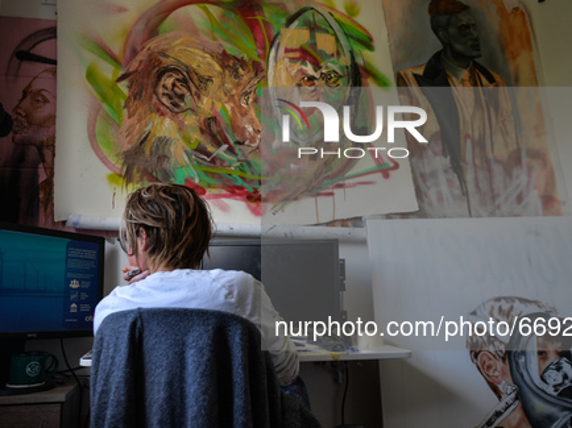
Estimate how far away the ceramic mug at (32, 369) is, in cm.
149.4
